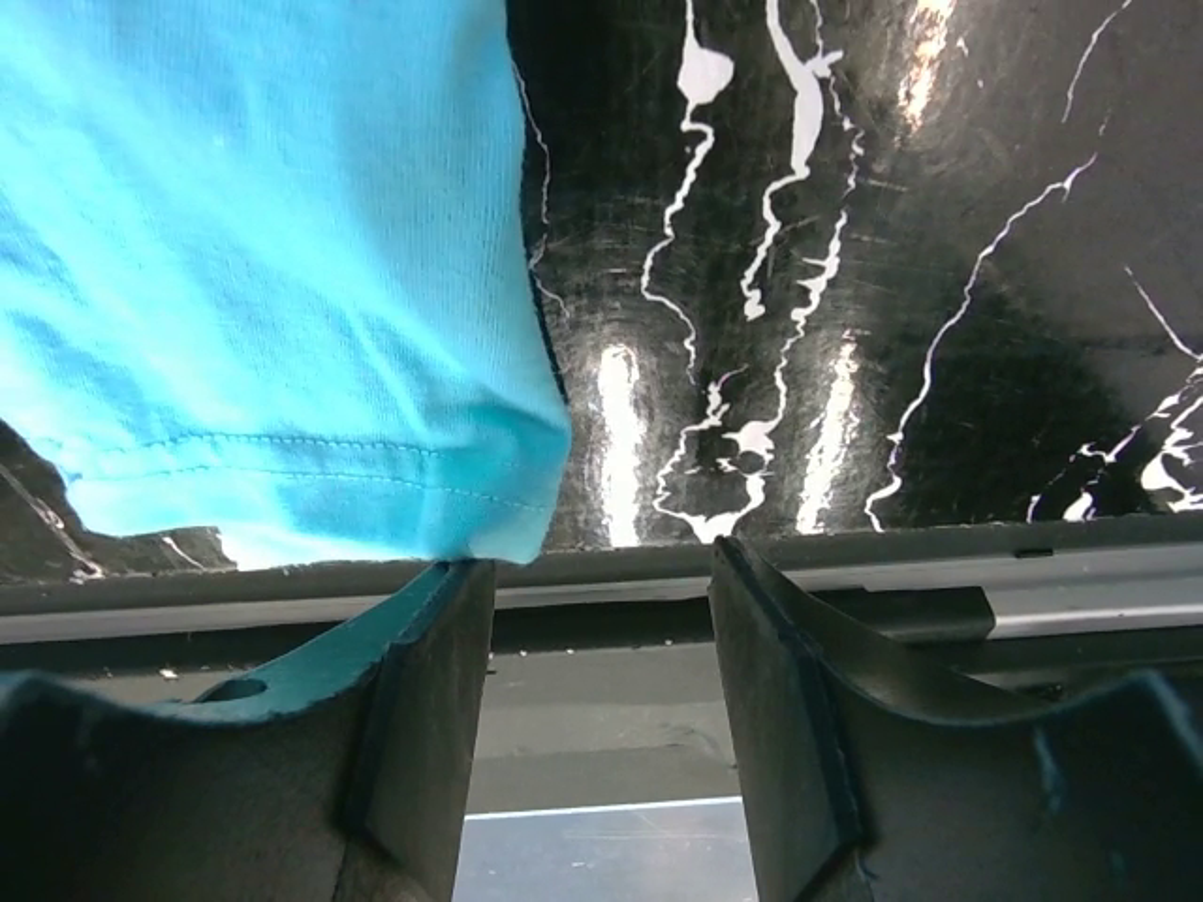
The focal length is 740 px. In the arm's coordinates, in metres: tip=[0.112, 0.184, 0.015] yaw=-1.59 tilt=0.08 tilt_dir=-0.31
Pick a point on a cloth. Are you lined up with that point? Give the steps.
Cloth: at (273, 342)
Spot straight below the gripper: (599, 510)
Gap right in the image ≈ -0.050 m
Gap up in the image ≈ 0.051 m
Image right, in the arm's axes = (cos(yaw), sin(yaw)) = (cos(-1.59), sin(-1.59)) = (-0.019, -1.000)
Image up, in the arm's axes = (-sin(yaw), cos(yaw)) = (1.000, -0.019)
Move = gap right · image right + gap up · image up = -0.050 · (-0.019, -1.000) + 0.051 · (1.000, -0.019) = (0.052, 0.049) m
Goal = tip + move = (0.112, 0.184) + (0.052, 0.049) = (0.164, 0.233) m
Distance to move = √(0.052² + 0.049²) = 0.071 m
Lined up (within 0.02 m)? 0.071 ≥ 0.02, so no
